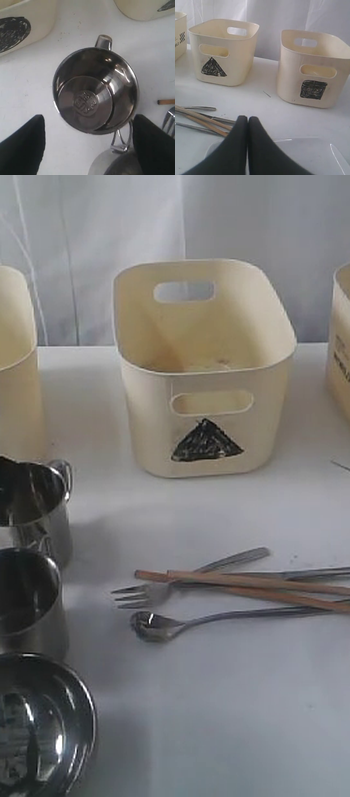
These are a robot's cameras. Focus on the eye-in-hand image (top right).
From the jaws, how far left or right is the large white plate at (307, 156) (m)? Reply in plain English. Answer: 0.109 m to the right to line up with the large white plate at (307, 156).
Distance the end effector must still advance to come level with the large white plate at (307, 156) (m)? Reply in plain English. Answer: 0.155 m along the approach axis.
